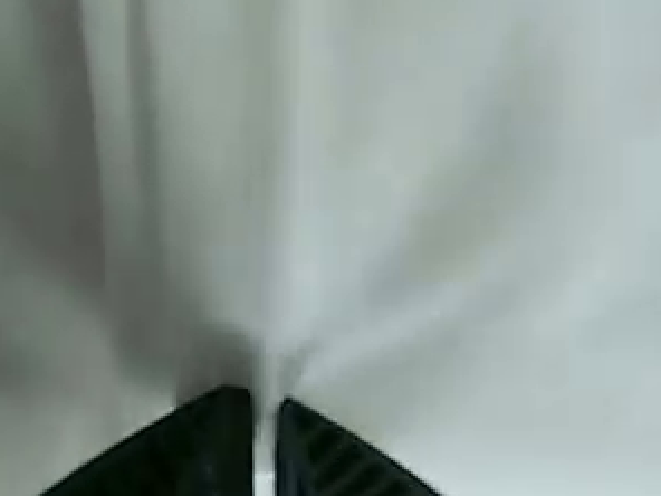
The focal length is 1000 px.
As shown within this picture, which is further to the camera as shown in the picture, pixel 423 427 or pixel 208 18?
pixel 423 427

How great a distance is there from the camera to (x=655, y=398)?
13.7cm

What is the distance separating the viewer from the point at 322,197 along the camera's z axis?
0.395 ft

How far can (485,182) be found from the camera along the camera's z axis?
0.402 feet

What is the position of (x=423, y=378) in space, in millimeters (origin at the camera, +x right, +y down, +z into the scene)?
(12, 17, 132)

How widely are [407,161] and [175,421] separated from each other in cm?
4.2

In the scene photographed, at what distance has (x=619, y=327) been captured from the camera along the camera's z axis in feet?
0.43

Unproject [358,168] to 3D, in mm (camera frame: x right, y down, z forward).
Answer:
(3, -9, 120)

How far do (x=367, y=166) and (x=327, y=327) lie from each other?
0.02 meters

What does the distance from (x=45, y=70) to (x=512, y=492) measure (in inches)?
3.27

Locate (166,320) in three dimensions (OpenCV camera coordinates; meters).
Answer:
(-0.021, 0.009, 0.125)

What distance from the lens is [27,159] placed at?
0.381 ft

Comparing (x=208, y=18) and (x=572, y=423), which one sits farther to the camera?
(x=572, y=423)

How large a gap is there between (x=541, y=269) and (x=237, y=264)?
0.04 m

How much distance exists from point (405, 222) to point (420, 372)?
0.84 inches

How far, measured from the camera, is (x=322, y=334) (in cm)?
12.8

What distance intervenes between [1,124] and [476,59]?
0.06m

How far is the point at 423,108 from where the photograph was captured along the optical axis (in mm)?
118

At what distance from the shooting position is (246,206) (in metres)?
0.12

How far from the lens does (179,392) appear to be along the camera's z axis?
0.425 feet
